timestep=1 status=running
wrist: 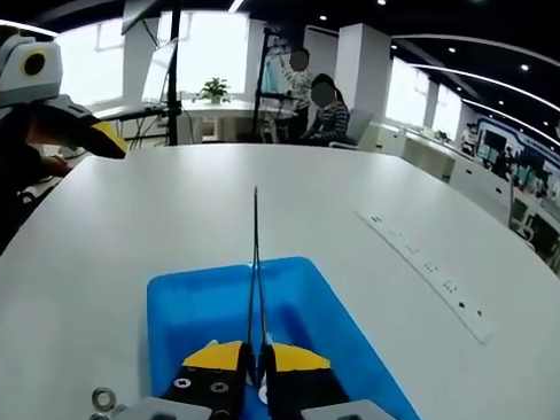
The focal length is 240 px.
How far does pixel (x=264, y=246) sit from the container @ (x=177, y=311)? 14.2cm
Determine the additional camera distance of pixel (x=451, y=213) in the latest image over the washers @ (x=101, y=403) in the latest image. 41.1cm
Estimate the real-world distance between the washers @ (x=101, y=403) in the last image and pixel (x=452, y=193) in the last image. 94.0cm
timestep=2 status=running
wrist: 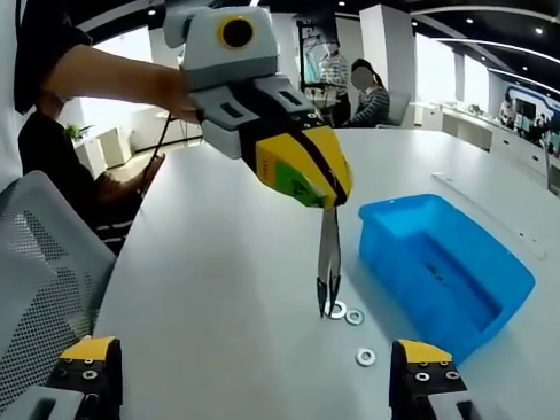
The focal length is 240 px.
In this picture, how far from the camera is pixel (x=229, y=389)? 12.6cm
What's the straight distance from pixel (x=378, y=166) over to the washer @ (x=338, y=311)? 37.1cm
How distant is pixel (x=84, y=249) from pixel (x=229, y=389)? 22.6cm
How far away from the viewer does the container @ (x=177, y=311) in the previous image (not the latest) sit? 15.3cm
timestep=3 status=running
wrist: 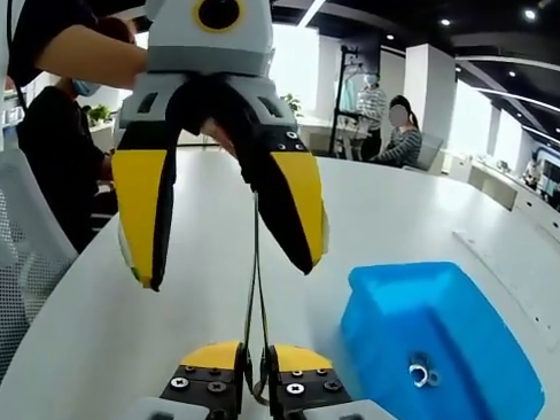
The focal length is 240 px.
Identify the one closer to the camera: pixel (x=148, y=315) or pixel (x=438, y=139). pixel (x=148, y=315)
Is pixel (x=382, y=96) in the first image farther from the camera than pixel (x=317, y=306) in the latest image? yes
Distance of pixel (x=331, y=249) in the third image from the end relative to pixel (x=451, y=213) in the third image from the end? 42.3cm
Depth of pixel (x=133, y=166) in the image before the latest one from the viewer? 327.6cm
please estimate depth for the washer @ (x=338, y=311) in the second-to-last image 18.3cm
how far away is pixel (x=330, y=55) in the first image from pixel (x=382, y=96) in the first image 125.5cm
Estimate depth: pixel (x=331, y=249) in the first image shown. 29.4cm
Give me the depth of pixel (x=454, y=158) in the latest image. 256.7cm
